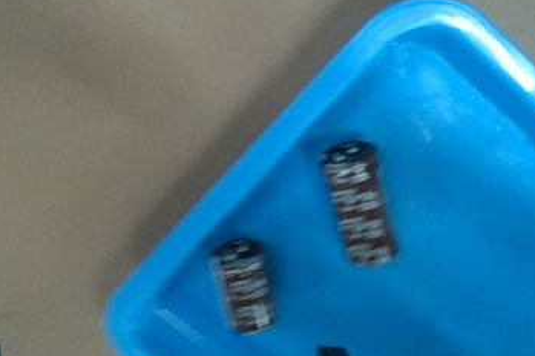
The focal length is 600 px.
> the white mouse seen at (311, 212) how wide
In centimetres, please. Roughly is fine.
white mouse not visible
